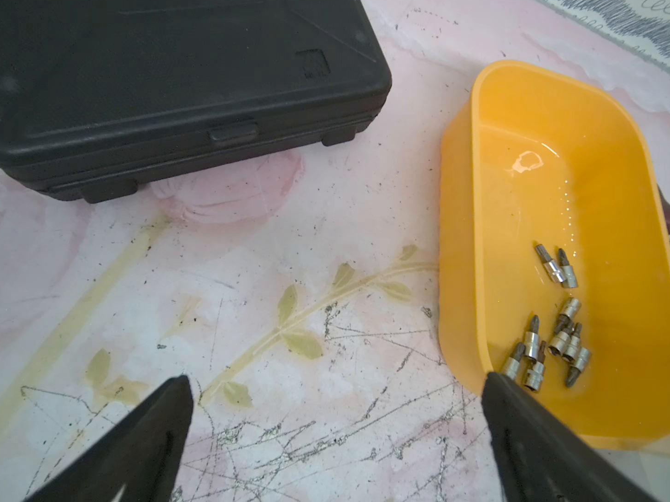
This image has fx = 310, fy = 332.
Does the black tool case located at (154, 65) lie closer than 0.33 m to the tips of the claw?
yes
